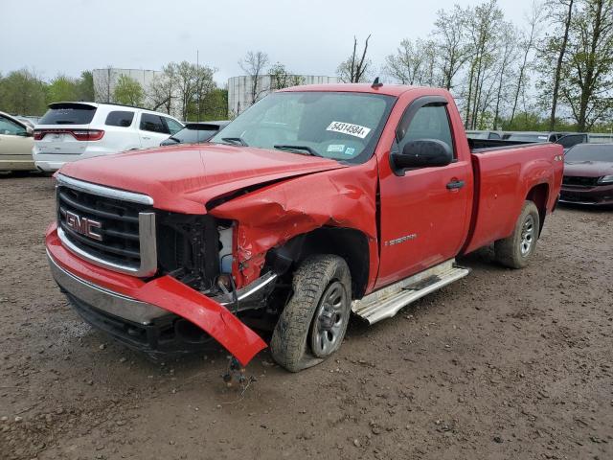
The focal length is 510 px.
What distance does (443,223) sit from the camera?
4.25m

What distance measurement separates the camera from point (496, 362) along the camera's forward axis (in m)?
3.69

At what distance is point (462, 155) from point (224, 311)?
9.47 ft

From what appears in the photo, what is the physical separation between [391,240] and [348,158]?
68 centimetres

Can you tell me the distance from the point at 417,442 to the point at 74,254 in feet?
7.49

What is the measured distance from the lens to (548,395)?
10.7ft

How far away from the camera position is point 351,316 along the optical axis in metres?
4.32

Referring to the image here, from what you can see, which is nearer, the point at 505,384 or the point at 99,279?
the point at 99,279

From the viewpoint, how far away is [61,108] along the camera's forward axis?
1036cm

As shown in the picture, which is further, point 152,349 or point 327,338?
point 327,338

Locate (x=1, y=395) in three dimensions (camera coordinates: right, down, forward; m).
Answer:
(-1.77, 0.96, 2.95)

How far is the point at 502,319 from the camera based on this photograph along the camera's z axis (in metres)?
4.55

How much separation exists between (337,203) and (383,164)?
0.63 meters

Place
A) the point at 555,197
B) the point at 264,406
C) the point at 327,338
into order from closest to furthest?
1. the point at 264,406
2. the point at 327,338
3. the point at 555,197

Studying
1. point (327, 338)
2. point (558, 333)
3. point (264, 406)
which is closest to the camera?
point (264, 406)

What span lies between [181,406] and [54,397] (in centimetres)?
75

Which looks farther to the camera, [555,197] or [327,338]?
[555,197]

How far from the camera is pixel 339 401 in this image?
3057 millimetres

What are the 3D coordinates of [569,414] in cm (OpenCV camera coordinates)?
(158, 111, 306)

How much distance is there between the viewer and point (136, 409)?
9.45 feet

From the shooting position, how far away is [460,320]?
4469mm

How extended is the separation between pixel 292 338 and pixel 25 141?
1188 cm

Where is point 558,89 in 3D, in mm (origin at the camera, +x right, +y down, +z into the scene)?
(12970, -7211, 26156)
